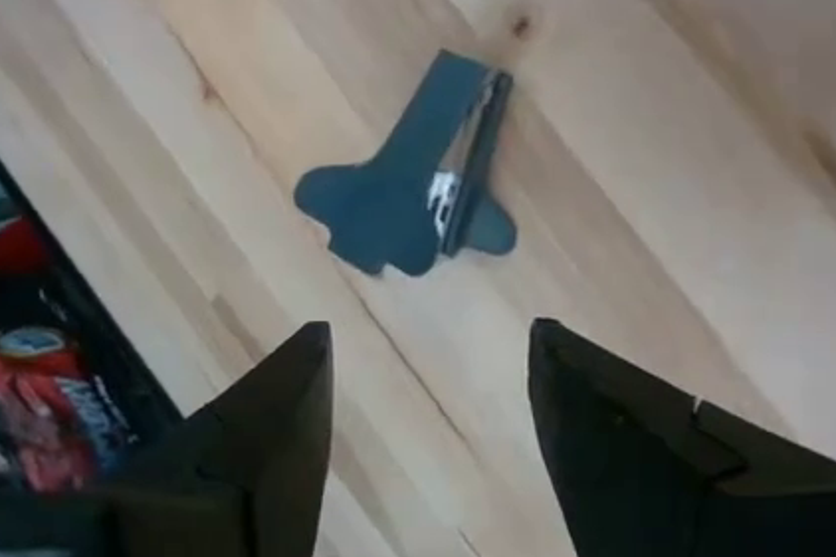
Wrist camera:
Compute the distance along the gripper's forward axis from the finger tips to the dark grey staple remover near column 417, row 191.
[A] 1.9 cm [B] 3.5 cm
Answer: B
